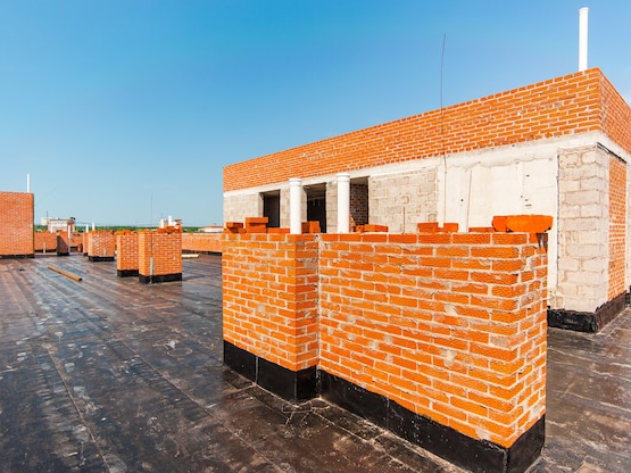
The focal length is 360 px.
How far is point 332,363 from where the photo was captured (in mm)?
3314

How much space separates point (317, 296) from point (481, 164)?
5.53 m

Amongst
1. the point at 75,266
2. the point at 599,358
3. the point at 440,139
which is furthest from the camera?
the point at 75,266

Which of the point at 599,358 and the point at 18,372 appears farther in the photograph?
the point at 599,358

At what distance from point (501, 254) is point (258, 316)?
2397 millimetres

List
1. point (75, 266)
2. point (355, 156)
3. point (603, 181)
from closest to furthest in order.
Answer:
1. point (603, 181)
2. point (355, 156)
3. point (75, 266)

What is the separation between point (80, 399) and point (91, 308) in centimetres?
468

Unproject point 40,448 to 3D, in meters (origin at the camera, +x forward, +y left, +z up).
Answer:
(2.46, 1.95, -1.50)

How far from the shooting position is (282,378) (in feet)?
11.1

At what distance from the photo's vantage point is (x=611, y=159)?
671cm

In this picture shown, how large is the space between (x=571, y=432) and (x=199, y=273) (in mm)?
12413

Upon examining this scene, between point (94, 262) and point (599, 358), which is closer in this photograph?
point (599, 358)

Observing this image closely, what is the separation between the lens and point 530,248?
7.46 ft

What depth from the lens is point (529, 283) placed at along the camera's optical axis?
230 centimetres

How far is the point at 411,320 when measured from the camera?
2.65m

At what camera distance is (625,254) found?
7.73 m

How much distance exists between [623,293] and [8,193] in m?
30.9

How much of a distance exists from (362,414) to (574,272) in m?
5.23

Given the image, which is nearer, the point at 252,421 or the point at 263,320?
the point at 252,421

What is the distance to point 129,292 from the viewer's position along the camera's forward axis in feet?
30.1

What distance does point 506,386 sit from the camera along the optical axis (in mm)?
2153

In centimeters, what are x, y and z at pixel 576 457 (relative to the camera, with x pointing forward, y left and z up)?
(254, -181, -153)

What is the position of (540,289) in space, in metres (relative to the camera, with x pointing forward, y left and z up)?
(2.50, -1.54, -0.36)
